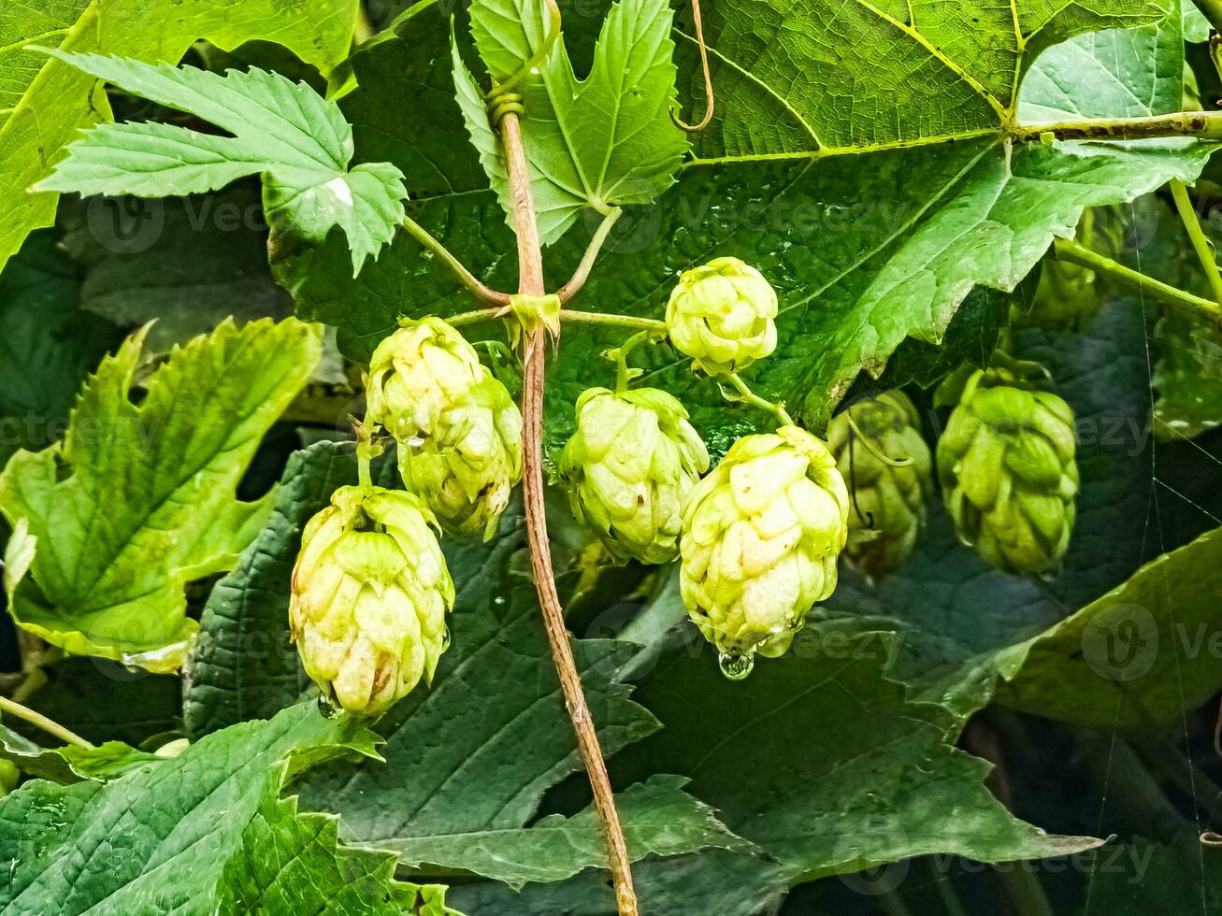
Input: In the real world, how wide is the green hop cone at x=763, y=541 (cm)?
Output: 2.3
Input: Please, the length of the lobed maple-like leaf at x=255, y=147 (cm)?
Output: 5.6
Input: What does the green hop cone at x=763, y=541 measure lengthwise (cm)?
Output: 3.5
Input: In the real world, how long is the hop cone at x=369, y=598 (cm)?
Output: 3.3
